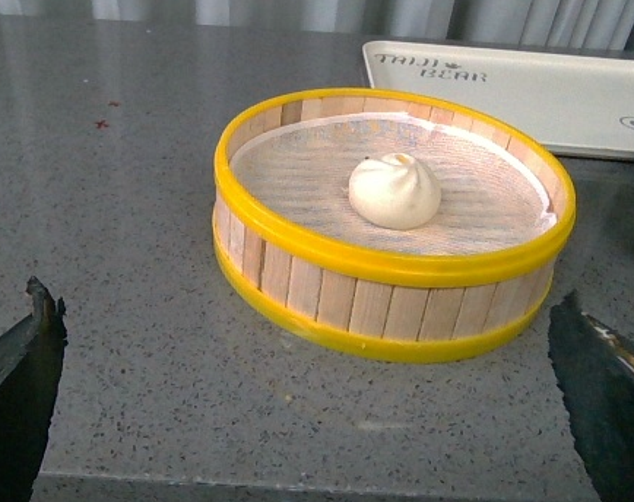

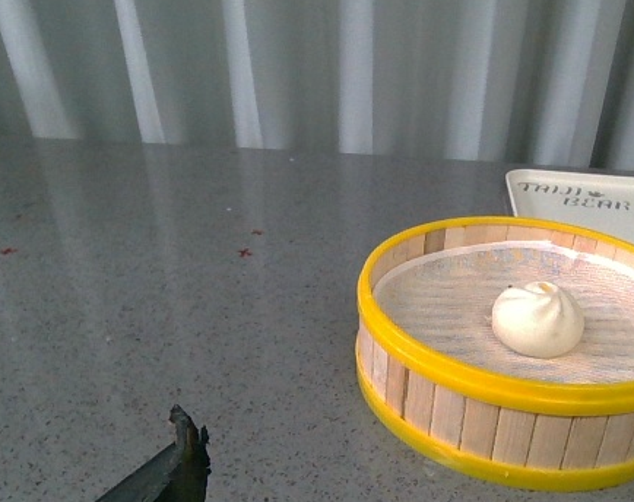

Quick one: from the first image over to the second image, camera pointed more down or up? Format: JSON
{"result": "up"}

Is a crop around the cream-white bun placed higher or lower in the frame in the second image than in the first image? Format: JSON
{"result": "lower"}

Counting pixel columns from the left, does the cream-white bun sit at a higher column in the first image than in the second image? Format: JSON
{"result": "no"}

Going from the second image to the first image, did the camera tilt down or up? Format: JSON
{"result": "down"}

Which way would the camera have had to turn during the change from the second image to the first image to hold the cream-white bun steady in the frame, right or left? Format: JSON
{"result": "left"}

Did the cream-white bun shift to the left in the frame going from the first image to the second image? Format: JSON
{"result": "no"}

